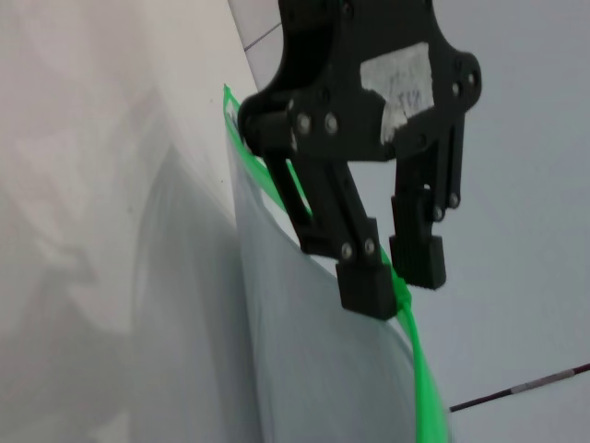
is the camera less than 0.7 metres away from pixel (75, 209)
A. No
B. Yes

B

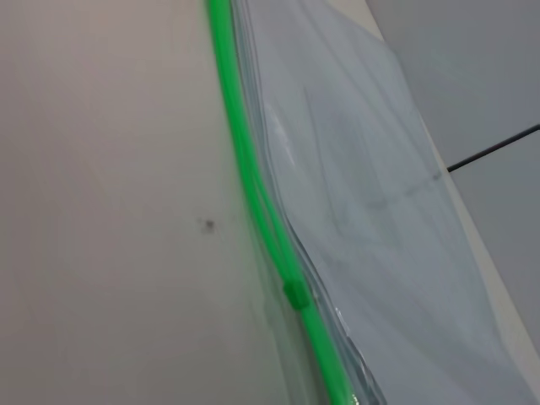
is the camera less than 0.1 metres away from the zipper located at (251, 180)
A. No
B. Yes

A

